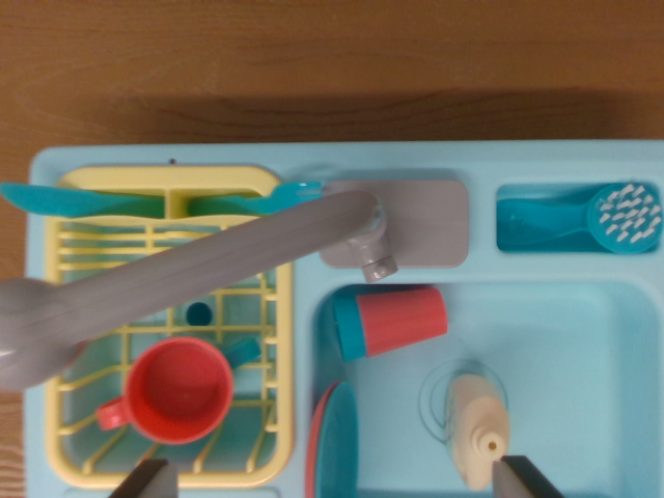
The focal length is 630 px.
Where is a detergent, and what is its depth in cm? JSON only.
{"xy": [477, 427], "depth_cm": 34.1}
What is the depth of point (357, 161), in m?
0.364
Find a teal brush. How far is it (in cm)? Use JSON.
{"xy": [623, 218], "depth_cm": 35.6}
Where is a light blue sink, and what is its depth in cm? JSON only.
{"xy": [581, 342], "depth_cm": 42.7}
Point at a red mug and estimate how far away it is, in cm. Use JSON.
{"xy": [178, 391], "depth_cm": 39.3}
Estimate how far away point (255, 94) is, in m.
0.473
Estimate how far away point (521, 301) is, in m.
0.428
